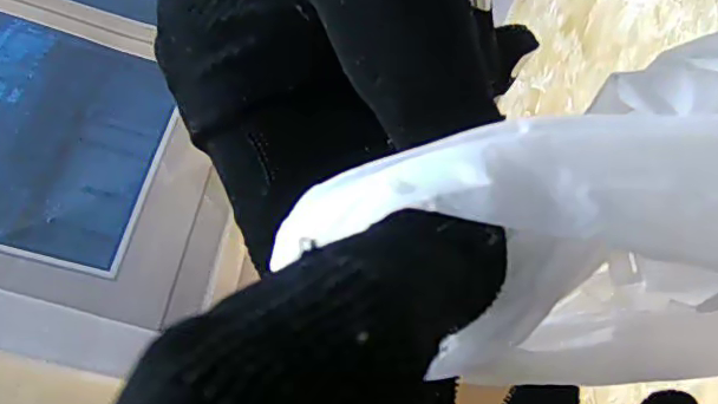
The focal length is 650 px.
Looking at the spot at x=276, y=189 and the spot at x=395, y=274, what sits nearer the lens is the spot at x=395, y=274.
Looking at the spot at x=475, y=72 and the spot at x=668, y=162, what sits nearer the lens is the spot at x=668, y=162.
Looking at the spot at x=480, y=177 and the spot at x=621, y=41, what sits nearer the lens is the spot at x=480, y=177.
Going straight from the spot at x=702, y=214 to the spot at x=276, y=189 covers 98 millimetres.
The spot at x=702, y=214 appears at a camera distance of 104 millimetres.
